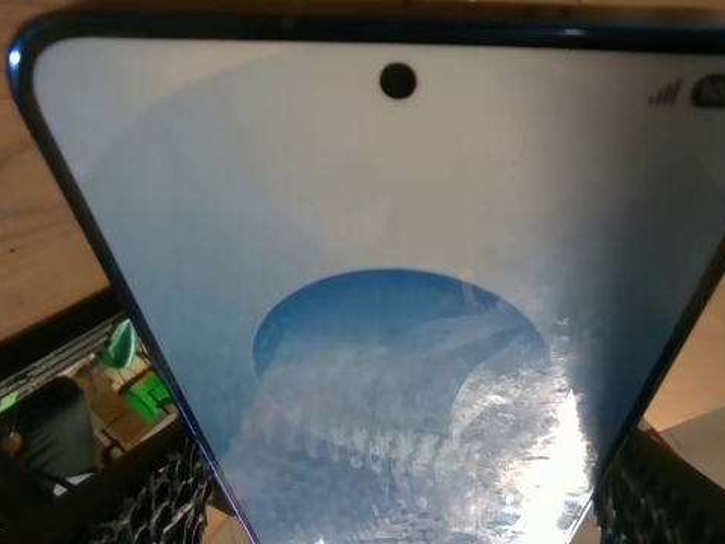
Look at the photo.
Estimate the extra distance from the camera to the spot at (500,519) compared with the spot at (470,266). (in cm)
3.1
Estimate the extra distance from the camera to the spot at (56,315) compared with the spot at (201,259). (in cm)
28.8
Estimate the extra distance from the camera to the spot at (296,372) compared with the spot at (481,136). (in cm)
2.4
